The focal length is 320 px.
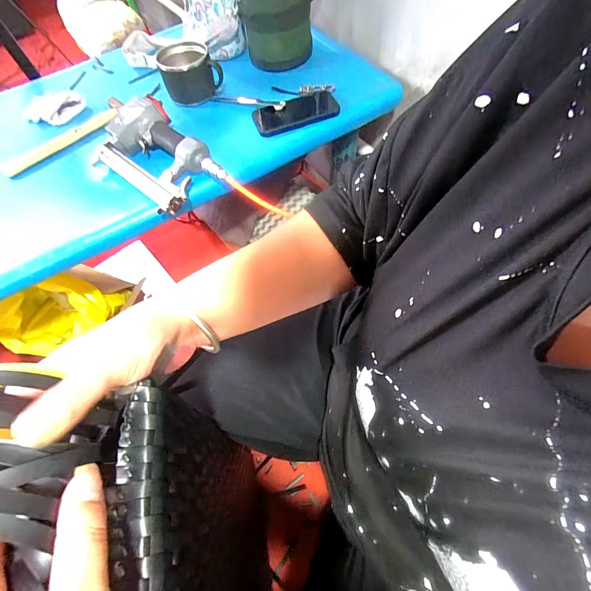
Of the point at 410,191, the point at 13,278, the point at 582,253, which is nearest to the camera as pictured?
the point at 582,253

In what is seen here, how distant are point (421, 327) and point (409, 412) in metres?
0.06

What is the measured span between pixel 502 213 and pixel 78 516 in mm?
259

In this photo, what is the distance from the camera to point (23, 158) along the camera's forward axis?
61.9 cm

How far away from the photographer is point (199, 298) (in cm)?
23.6

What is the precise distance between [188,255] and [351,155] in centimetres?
70.4

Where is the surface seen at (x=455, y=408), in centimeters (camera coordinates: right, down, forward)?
(9.2, 6.5, 18.7)

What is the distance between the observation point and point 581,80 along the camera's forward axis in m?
0.15

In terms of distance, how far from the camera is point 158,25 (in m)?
1.97

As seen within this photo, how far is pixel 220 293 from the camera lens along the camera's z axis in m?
0.24

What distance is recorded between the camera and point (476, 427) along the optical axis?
17.6 cm

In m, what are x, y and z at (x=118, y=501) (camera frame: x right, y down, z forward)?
(-0.098, 0.114, 0.171)

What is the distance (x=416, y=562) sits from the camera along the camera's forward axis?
25.3cm

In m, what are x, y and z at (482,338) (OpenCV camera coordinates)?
(0.101, 0.024, 0.177)

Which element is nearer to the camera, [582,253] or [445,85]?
[582,253]

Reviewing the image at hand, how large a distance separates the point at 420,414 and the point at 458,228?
11.7 cm

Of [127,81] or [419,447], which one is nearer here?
[419,447]

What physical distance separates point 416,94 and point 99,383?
0.83 metres

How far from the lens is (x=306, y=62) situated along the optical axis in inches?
30.12

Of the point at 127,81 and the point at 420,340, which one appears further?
the point at 127,81

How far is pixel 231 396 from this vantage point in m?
0.38

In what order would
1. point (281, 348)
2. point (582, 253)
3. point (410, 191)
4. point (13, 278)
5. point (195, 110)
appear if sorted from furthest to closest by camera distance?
1. point (195, 110)
2. point (13, 278)
3. point (281, 348)
4. point (410, 191)
5. point (582, 253)

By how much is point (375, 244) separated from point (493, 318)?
5.05 inches
